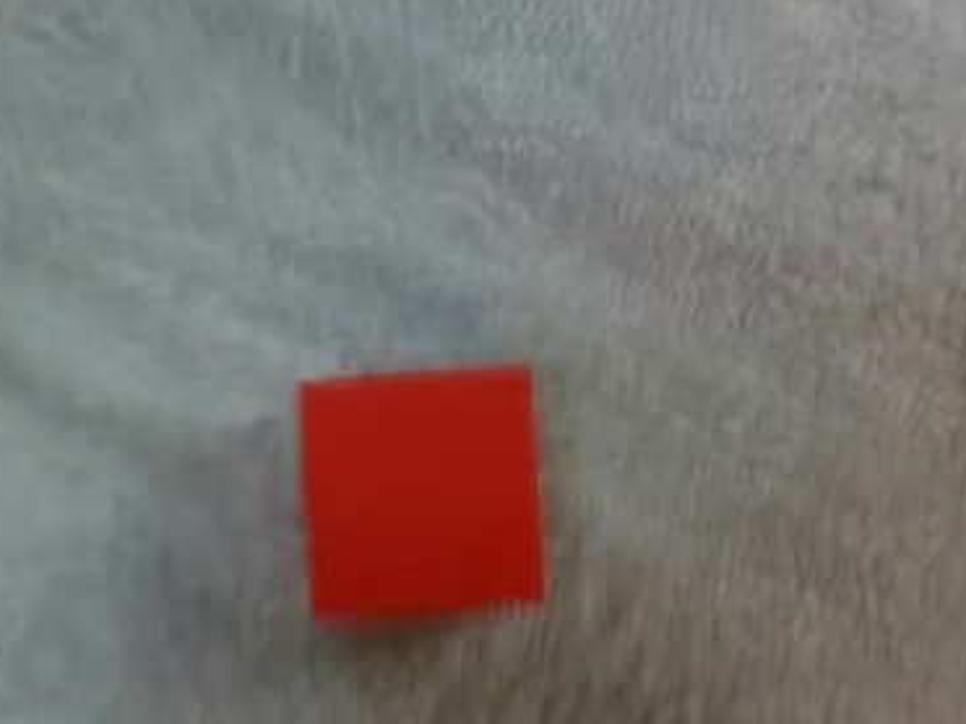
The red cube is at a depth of 26.7 centimetres.
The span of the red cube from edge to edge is 4.0 centimetres.
